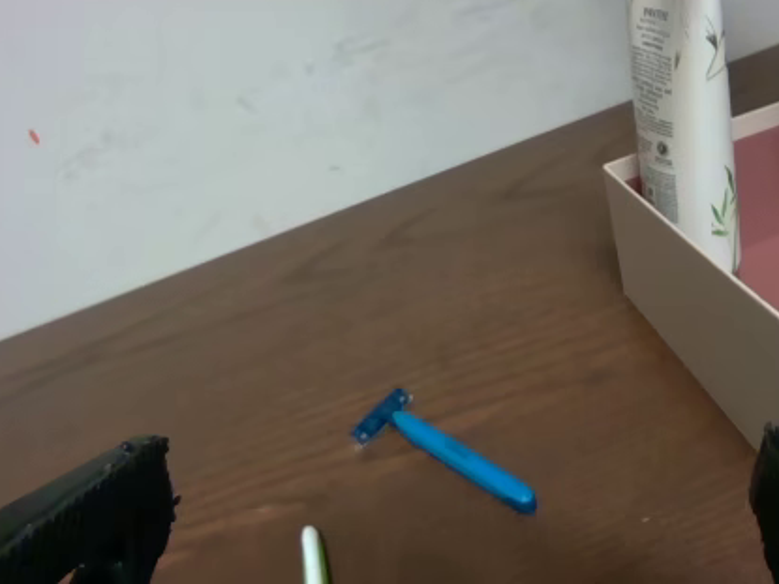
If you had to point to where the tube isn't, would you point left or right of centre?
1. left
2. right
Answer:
1
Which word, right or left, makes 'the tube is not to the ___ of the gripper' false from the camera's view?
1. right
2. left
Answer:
1
